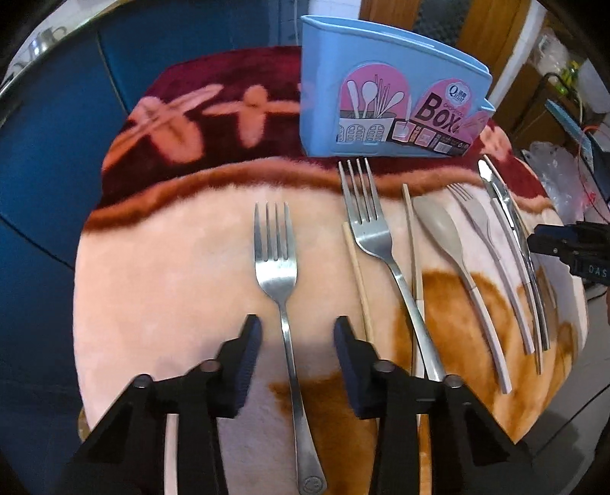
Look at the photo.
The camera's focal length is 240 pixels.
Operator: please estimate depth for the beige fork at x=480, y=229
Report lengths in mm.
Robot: 152
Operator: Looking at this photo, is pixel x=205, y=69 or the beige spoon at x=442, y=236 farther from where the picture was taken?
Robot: pixel x=205, y=69
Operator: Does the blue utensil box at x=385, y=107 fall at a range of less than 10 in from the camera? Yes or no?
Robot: Yes.
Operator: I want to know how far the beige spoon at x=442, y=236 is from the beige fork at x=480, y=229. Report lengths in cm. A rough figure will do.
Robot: 5
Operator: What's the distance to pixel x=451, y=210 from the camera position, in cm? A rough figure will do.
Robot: 16
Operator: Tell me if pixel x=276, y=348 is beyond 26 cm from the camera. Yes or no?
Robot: No.
